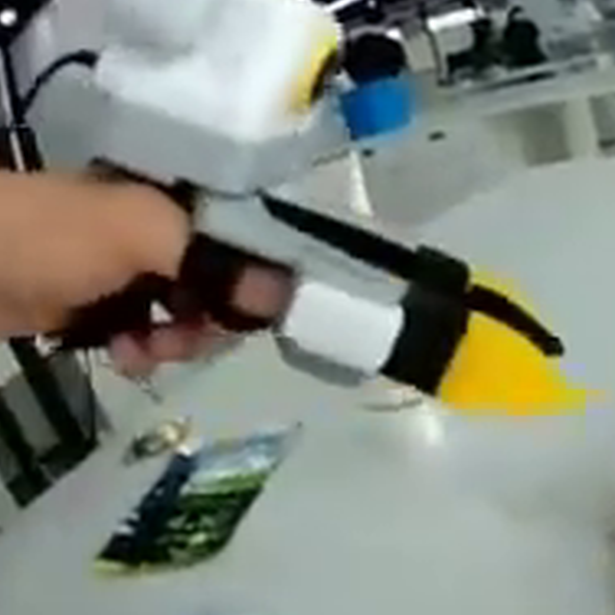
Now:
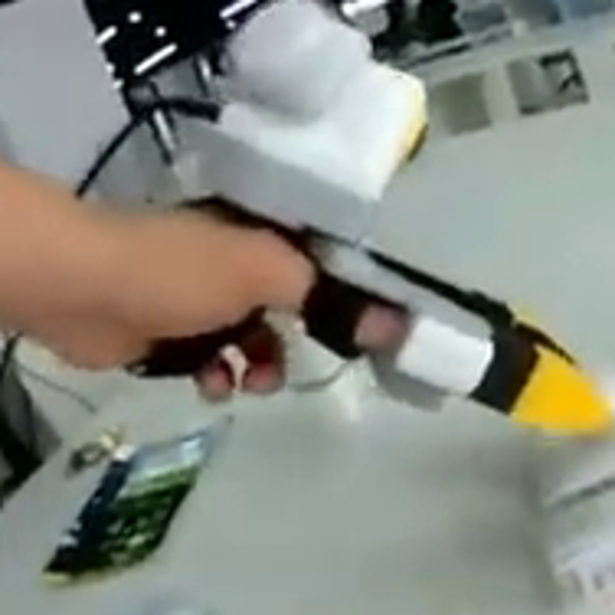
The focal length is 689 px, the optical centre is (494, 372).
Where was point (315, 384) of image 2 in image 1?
[390, 405]
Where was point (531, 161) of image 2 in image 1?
[605, 198]
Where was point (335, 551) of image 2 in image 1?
[408, 574]
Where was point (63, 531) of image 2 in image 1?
[119, 520]
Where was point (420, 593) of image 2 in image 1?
out of view
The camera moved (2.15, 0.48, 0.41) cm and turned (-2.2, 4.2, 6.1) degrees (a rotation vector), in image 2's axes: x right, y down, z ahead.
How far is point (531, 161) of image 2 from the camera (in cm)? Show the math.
Same point in image 1: (605, 198)
Lens distortion: too large to triangulate
Estimated depth ≈ 81.3 cm
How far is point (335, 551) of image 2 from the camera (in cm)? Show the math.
Same point in image 1: (408, 574)
Lens distortion: too large to triangulate
Estimated depth ≈ 31.6 cm
